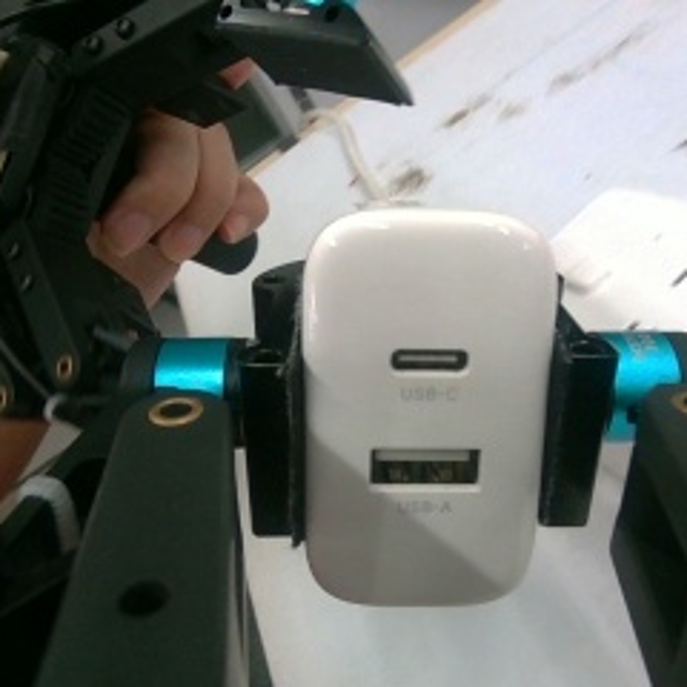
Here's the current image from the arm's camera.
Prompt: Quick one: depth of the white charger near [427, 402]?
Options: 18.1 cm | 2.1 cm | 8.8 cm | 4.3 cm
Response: 8.8 cm

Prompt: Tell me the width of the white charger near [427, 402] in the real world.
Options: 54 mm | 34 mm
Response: 34 mm

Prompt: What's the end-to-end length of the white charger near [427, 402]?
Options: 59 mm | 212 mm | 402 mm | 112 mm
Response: 59 mm

